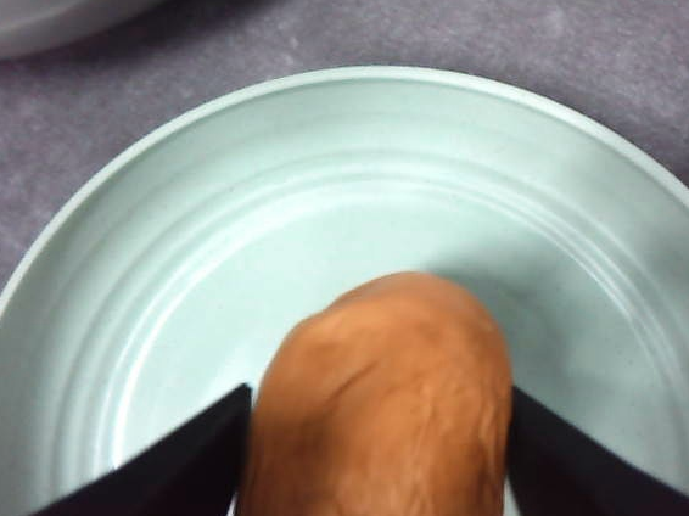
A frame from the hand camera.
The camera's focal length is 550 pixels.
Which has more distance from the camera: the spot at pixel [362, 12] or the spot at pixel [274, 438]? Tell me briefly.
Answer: The spot at pixel [362, 12] is further away.
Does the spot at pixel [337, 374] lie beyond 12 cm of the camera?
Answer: no
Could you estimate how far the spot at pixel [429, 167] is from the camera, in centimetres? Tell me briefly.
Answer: Depth: 14.5 cm.
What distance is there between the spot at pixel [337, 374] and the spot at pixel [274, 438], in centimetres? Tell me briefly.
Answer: About 1.5 cm apart.
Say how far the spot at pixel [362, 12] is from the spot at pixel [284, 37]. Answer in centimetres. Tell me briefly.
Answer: Around 2.5 cm.
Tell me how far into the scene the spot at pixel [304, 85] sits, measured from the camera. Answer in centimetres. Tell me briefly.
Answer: Estimated at 14.1 cm.
